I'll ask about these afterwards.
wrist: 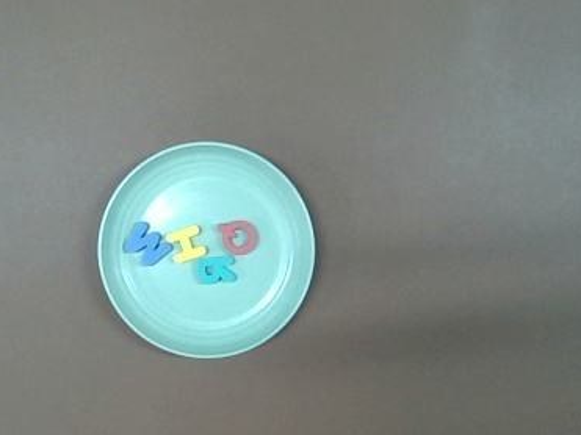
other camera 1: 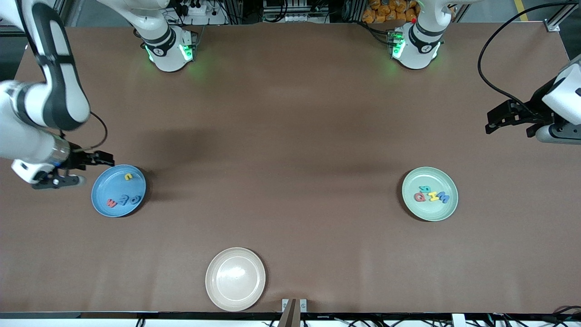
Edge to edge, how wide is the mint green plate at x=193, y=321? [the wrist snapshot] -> 201 mm.
